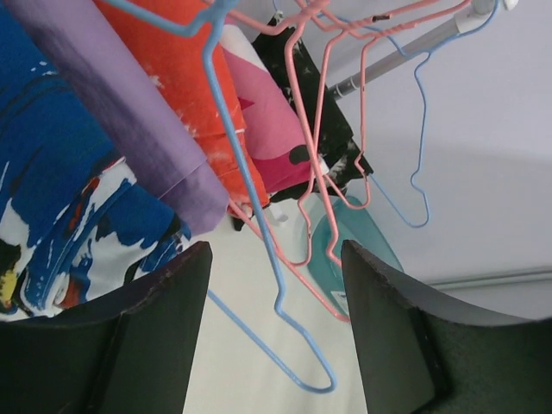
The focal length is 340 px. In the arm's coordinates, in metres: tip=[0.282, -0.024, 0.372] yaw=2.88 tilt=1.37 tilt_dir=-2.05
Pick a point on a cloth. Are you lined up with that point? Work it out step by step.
Cloth: pixel (83, 232)
Spot straight below the gripper: (48, 307)
Gap right in the picture ≈ -0.047 m, ignoring height (the point only appears right of the landing spot because of the viewpoint)
Gap up in the picture ≈ 0.022 m
Picture right, in the arm's axes = (cos(yaw), sin(yaw)) = (cos(2.88), sin(2.88)) = (-0.966, 0.259)
Picture up, in the arm's axes = (-sin(yaw), cos(yaw)) = (-0.259, -0.966)
Move = gap right × picture right + gap up × picture up = -0.047 × (-0.966, 0.259) + 0.022 × (-0.259, -0.966) = (0.040, -0.033) m
New position = tip + move = (0.282, -0.024) + (0.040, -0.033) = (0.322, -0.057) m
Distance to move = √(0.040² + (-0.033)²) = 0.052 m
Lined up (within 0.02 m)? 0.052 ≥ 0.02, so no
